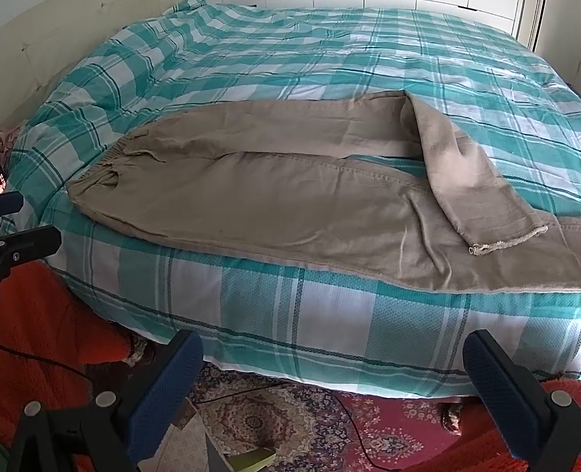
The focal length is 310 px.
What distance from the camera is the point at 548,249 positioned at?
11.36 inches

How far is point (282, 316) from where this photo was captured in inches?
12.67

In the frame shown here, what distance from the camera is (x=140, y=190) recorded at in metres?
0.472

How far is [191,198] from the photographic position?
442 millimetres

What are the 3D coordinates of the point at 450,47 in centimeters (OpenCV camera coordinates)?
(53.2, -66.8, 81.7)

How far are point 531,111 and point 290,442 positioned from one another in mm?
983

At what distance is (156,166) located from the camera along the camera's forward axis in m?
0.522

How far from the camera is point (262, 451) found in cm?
54.8

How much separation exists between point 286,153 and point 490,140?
380 millimetres

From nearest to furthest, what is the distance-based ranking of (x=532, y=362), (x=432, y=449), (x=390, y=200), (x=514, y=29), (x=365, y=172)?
(x=532, y=362), (x=390, y=200), (x=365, y=172), (x=432, y=449), (x=514, y=29)

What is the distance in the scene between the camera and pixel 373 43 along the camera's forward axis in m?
0.857

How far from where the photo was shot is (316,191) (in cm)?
42.1

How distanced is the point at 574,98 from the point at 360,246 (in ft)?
2.860

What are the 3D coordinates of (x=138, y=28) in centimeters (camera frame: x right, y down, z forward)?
(-58.6, -75.1, 83.6)

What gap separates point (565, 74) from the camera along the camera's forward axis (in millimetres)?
1690

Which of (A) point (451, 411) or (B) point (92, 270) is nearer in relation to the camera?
(B) point (92, 270)

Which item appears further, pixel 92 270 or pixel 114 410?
pixel 92 270

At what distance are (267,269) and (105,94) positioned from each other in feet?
2.460

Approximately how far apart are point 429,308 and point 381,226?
0.359ft

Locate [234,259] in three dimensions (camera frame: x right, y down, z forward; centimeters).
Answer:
(-6.3, 2.6, 34.0)

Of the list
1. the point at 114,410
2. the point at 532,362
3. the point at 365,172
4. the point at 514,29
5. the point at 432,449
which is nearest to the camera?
the point at 114,410

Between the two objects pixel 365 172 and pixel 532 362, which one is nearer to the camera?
pixel 532 362

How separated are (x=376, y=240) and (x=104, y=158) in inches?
21.40
